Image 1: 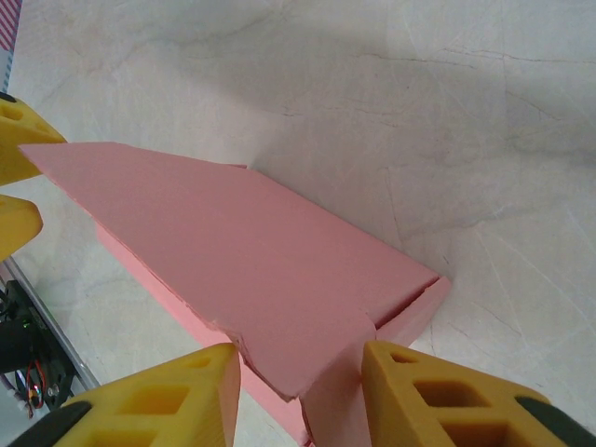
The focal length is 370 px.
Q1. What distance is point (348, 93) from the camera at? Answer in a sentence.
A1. It's 22.2 cm away.

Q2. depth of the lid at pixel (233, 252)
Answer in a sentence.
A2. The lid at pixel (233, 252) sits about 12.7 cm away.

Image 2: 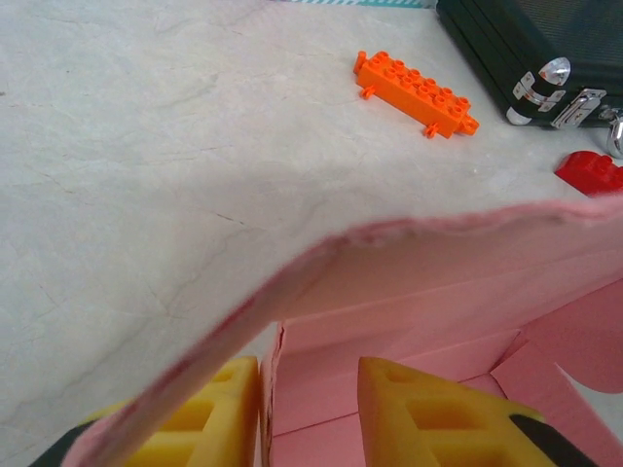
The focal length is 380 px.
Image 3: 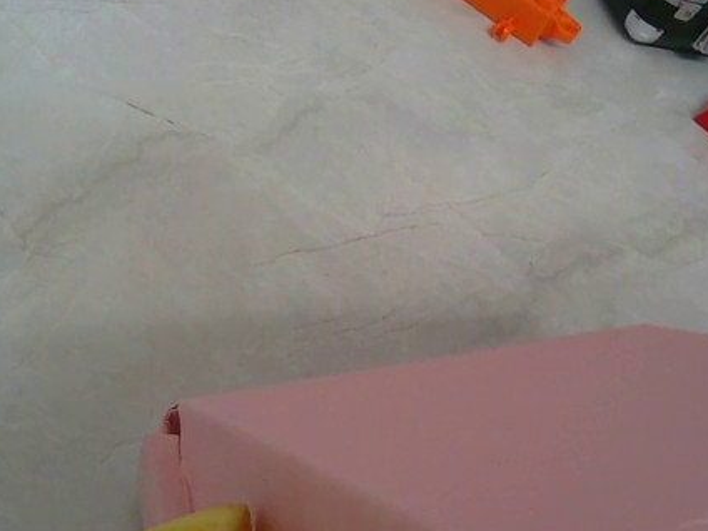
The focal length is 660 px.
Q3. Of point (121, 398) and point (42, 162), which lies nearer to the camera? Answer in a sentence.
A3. Point (121, 398) is closer.

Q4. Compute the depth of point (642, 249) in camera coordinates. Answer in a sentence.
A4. The depth is 27.7 cm.

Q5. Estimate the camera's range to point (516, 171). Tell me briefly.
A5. About 28.0 cm from the camera.

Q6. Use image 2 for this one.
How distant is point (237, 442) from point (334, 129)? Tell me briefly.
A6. Straight line: 26.6 cm.

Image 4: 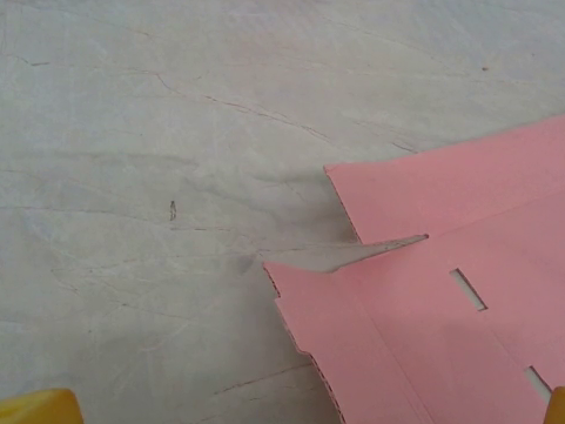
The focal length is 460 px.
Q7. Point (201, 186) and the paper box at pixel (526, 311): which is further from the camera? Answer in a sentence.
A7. It would be point (201, 186).

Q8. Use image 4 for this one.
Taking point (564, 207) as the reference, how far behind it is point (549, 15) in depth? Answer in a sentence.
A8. I'd say 13.1 cm.

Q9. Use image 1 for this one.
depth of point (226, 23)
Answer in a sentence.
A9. I'd say 28.1 cm.

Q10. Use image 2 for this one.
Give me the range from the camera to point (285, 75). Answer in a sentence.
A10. It's about 32.6 cm away.

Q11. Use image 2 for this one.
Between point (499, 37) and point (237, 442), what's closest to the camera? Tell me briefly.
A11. Point (237, 442), by the look of it.

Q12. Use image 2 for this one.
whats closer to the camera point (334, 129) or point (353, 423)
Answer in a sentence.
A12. The closer one is point (353, 423).

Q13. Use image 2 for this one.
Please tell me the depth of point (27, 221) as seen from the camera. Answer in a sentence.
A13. It's 20.9 cm away.

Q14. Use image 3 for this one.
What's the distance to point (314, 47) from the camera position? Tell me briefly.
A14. Maybe 28.2 cm.

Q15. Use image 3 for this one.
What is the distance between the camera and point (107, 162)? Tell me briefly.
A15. Around 21.4 cm.

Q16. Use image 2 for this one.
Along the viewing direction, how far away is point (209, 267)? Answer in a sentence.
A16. The camera is 21.7 cm from point (209, 267).

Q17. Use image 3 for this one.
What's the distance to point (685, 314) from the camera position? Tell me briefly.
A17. Somewhere near 26.3 cm.

